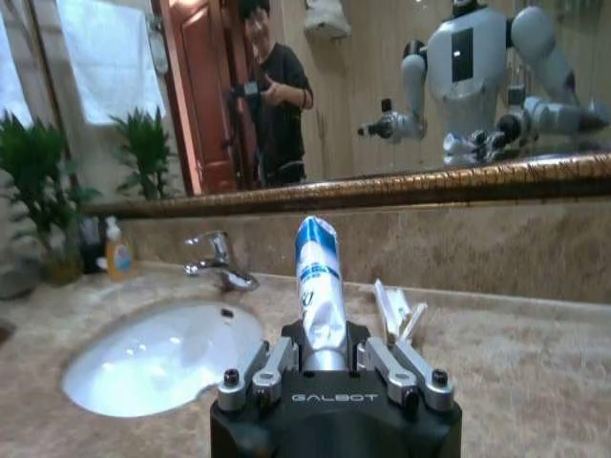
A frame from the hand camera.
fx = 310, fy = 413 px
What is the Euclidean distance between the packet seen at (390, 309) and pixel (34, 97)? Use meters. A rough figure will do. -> 1.59 m
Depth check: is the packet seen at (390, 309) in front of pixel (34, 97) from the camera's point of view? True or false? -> true
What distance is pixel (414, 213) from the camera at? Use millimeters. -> 598 mm
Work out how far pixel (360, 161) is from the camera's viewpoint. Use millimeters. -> 2859 mm
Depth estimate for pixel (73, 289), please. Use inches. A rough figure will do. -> 41 in
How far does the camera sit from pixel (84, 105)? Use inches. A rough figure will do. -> 55 in
